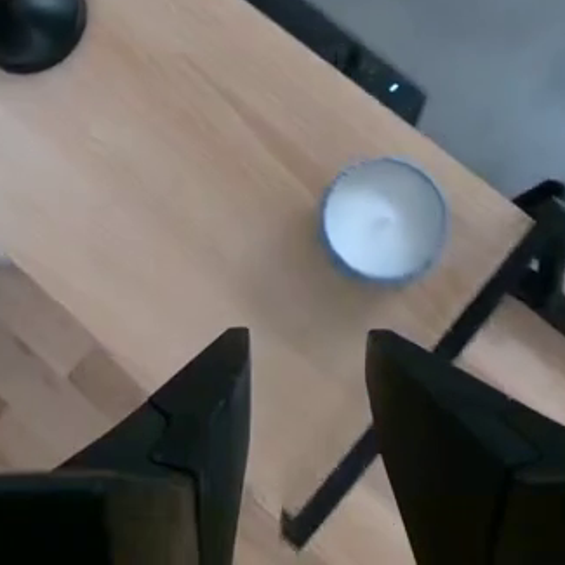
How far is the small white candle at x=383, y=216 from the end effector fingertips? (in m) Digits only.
0.172

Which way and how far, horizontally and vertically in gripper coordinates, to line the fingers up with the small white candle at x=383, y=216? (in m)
right: 0.045 and down: 0.023

